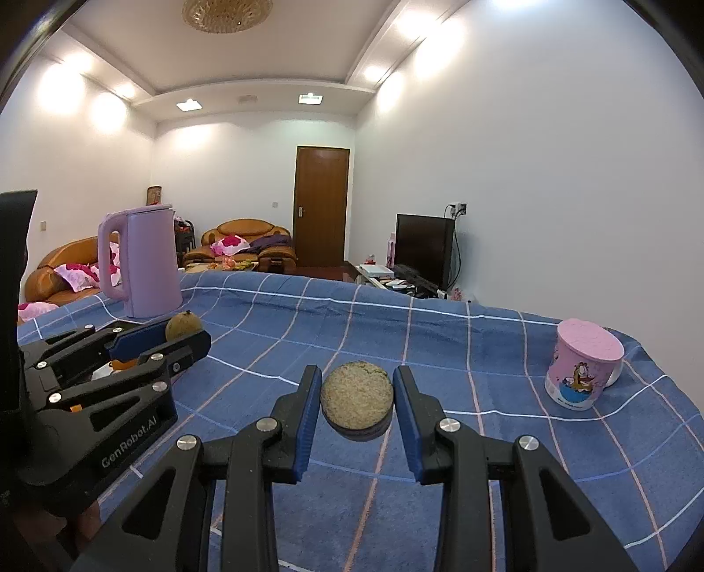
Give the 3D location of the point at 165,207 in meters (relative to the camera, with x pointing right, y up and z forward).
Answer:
(-0.366, 0.184, 0.404)

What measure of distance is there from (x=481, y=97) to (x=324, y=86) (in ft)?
8.728

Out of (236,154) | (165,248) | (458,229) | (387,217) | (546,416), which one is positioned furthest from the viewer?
(236,154)

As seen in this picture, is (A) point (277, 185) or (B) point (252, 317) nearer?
(B) point (252, 317)

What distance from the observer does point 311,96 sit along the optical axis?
3.119 meters

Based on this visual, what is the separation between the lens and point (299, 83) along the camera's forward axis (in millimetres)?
2683

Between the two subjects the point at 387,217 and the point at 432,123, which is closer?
the point at 432,123

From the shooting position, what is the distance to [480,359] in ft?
1.123

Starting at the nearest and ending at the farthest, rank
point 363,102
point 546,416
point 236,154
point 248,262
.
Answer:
point 546,416
point 248,262
point 363,102
point 236,154

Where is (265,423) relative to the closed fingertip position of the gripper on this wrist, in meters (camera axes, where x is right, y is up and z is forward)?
(-0.030, -0.003, -0.051)

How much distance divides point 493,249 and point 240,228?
3501mm

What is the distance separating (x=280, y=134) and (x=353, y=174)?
1.427 m

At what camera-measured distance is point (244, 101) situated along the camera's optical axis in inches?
120.28

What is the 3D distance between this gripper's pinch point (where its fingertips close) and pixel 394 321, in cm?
27.1

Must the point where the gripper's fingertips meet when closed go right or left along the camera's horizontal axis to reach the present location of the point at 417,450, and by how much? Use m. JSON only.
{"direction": "right", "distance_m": 0.018}

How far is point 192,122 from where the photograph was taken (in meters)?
3.176

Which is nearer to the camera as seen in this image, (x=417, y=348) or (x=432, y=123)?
(x=417, y=348)

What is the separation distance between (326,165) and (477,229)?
3.447 m

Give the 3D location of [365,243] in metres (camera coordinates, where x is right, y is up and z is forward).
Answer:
(0.142, 0.805, 3.638)

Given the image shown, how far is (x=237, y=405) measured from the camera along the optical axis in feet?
0.790

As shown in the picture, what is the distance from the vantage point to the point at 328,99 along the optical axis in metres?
3.242

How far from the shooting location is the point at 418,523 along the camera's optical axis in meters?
0.132

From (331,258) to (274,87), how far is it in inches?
117.19

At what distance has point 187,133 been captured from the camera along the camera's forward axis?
3.208 meters

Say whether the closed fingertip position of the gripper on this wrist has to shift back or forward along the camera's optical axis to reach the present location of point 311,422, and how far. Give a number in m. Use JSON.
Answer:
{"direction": "back", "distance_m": 0.039}

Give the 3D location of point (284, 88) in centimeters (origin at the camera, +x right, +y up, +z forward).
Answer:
(-98.8, 300.8, 280.5)

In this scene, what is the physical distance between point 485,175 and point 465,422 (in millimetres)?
1495
